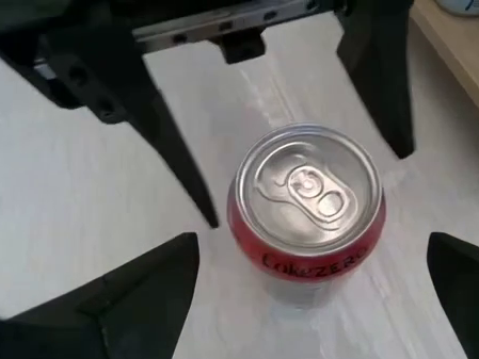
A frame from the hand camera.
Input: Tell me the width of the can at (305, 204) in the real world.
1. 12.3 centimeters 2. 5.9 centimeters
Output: 2
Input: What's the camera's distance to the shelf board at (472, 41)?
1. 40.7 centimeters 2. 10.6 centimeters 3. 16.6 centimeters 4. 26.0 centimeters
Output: 4
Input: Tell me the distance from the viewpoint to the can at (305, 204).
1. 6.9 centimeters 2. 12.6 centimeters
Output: 2
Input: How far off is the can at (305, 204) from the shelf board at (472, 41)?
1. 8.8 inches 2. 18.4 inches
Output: 1
